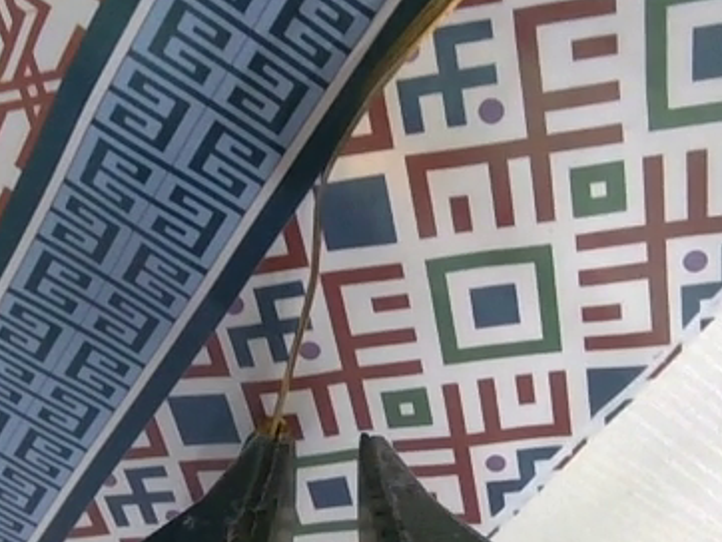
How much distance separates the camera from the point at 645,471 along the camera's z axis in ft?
0.593

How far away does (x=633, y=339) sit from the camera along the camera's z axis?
0.167 meters

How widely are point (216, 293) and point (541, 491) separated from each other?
0.090 metres

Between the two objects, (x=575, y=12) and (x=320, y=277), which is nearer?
(x=575, y=12)

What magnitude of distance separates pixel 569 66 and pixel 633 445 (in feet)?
0.281

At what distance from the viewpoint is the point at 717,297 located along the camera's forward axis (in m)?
0.163

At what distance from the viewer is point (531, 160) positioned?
0.154 metres

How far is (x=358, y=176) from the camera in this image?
157mm

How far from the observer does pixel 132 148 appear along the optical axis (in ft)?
0.506

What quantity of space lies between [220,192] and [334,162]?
0.078ft

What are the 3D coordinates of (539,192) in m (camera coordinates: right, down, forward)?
(0.034, -0.015, 0.156)

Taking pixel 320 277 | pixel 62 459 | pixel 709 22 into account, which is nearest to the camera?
pixel 709 22

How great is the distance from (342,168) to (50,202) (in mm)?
61

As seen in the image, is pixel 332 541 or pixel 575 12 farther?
pixel 332 541

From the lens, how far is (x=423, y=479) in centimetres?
18.3

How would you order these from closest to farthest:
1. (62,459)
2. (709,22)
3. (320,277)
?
1. (709,22)
2. (320,277)
3. (62,459)

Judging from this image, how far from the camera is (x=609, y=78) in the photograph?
148mm

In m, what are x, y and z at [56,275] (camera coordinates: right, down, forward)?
(-0.066, 0.001, 0.168)

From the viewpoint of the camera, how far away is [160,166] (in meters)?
0.156

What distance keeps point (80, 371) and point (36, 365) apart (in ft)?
0.034

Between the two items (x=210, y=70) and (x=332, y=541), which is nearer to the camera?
(x=210, y=70)

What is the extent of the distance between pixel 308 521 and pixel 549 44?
0.121 metres

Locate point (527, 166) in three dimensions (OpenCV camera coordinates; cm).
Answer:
(3.2, -2.0, 15.4)
